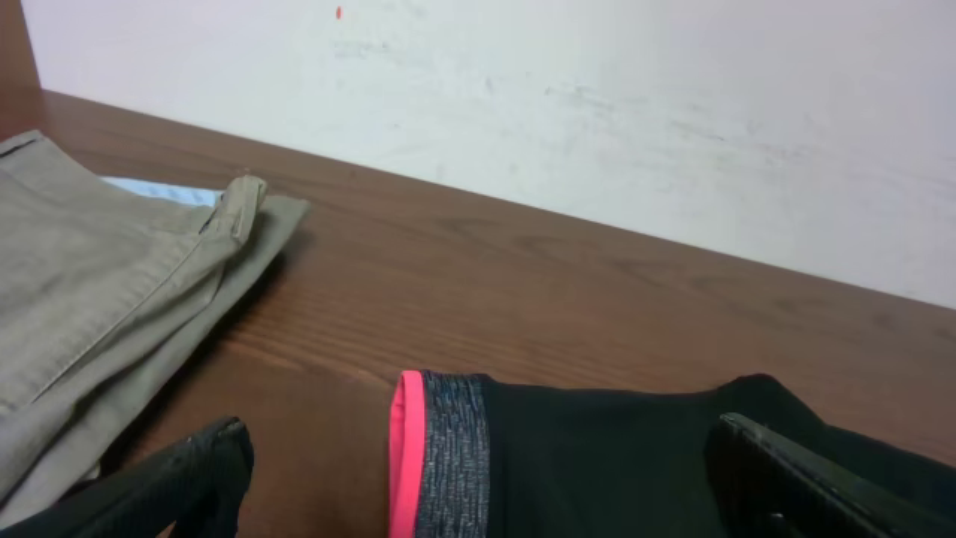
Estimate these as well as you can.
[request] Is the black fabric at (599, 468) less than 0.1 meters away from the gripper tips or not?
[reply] No.
